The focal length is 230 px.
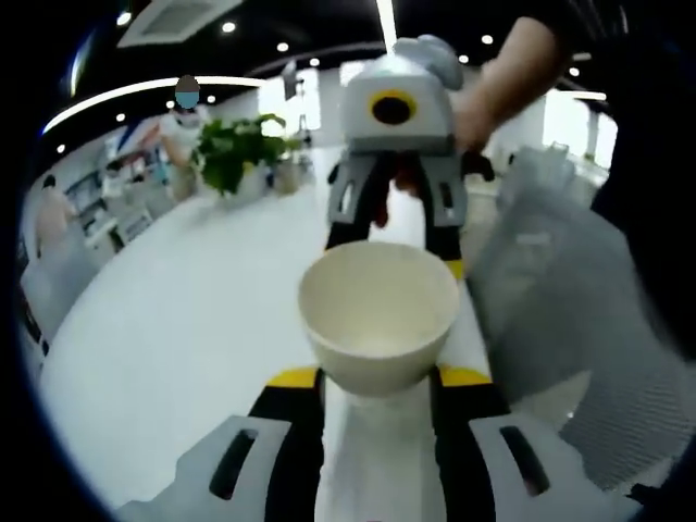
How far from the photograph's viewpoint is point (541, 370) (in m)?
0.162

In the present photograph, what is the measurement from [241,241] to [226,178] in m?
0.283

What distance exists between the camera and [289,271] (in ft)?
1.117

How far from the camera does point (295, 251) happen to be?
387 mm

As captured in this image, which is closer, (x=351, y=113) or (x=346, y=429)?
(x=351, y=113)

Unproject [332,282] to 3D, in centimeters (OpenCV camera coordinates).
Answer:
(-2.0, 0.8, 11.8)

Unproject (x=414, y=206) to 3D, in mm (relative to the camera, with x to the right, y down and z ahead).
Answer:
(102, -143, 526)

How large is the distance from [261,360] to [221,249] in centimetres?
31.7

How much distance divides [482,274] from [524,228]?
0.285ft

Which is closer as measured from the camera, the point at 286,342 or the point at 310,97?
the point at 286,342

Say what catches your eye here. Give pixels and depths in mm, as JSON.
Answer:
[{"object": "paper cup", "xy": [380, 317], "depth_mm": 136}]

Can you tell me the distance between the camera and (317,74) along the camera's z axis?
12.569 ft

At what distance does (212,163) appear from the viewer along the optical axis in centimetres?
51.3

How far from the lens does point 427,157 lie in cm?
15.4

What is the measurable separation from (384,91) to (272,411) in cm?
16.1

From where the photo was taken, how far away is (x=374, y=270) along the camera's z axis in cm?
13.3

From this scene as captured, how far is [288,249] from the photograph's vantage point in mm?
393

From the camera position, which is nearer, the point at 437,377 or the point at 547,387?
the point at 437,377
